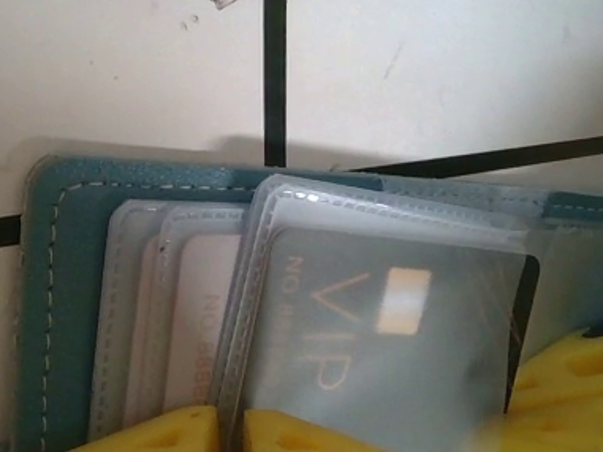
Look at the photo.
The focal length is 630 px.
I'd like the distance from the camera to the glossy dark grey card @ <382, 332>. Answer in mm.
approx. 106 mm

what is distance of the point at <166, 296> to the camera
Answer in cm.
approx. 8.7 cm

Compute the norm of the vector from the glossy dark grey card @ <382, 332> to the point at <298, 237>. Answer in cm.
approx. 2.4 cm

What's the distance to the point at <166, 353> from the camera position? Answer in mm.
approx. 89 mm

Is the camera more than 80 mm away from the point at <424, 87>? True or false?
true

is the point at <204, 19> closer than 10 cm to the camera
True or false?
true

